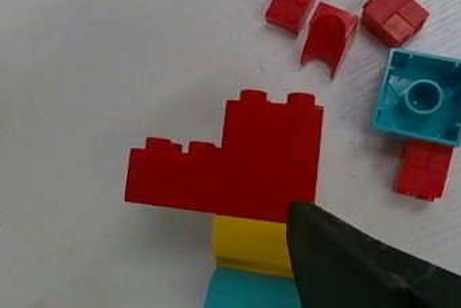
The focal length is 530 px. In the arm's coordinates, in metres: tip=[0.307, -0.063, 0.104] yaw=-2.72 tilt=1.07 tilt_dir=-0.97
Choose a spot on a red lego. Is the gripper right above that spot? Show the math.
Red lego: pixel (391, 16)
Where the gripper would land: (165, 215)
Error right in the picture ≈ 0.080 m
Error up in the picture ≈ 0.077 m
Picture right, in the arm's axes = (cos(yaw), sin(yaw)) = (cos(-2.72), sin(-2.72)) = (-0.912, -0.409)
Picture up, in the arm's axes = (-sin(yaw), cos(yaw)) = (0.409, -0.912)
Move = error right × picture right + error up × picture up = 0.080 × (-0.912, -0.409) + 0.077 × (0.409, -0.912) = (-0.041, -0.103) m
Goal = tip + move = (0.307, -0.063) + (-0.041, -0.103) = (0.266, -0.166) m
Length of the move = √((-0.041)² + (-0.103)²) = 0.111 m
Lined up (within 0.02 m)? 0.111 ≥ 0.02, so no
